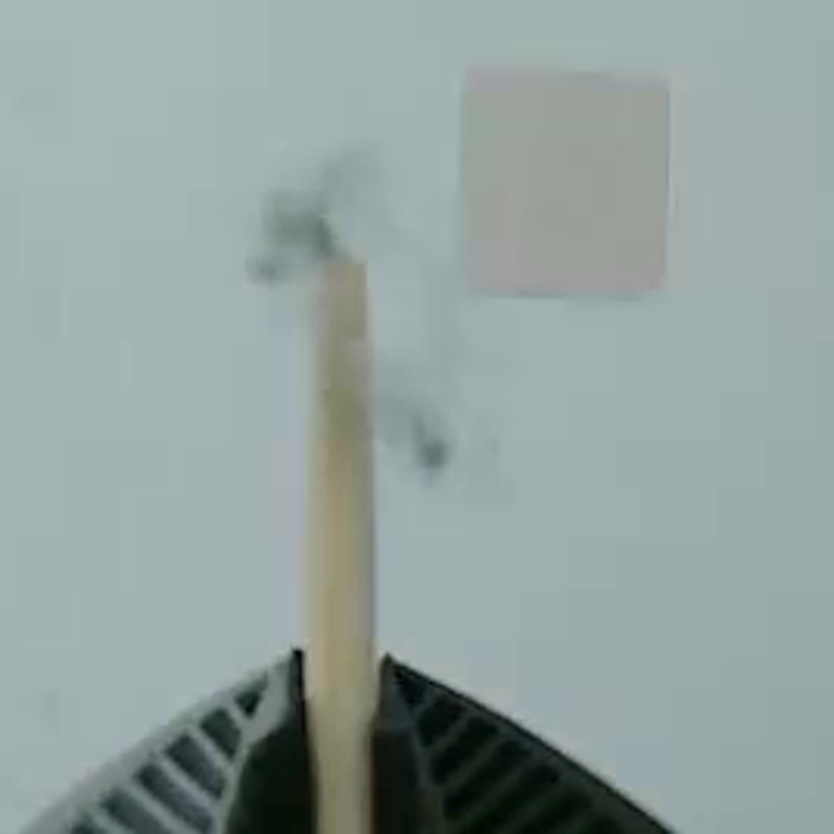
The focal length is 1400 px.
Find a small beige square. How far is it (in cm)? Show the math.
Location: (561, 144)
Edge pixels: (564, 73), (564, 294)
Span in the image = 294 - 73 = 221 px
Actual span ~ 5.4 cm
Distance = focal length * actual span / span in the image = 1400 * 5.4 / 221 = 34.2 cm
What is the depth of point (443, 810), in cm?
10.4
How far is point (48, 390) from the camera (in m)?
0.319
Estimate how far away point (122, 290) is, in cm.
32.1
